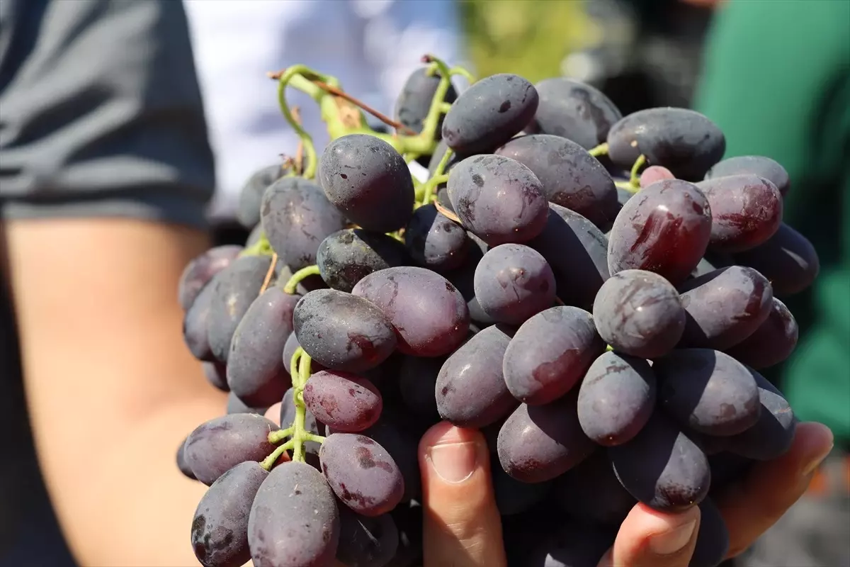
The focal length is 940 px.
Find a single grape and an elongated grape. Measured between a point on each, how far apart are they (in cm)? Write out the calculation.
Single grape: at (418, 308), depth ≈ 20.5 cm
Elongated grape: at (567, 175), depth ≈ 22.0 cm
Difference across the image ≈ 4.7 cm
Depth difference = 22.0 - 20.5 = 1.5 cm
Total distance = √(difference across the image² + depth difference²) = √(4.7² + 1.5²) = 4.9 cm
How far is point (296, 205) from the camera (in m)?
0.227
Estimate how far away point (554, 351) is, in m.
0.195
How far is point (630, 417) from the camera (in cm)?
19.2
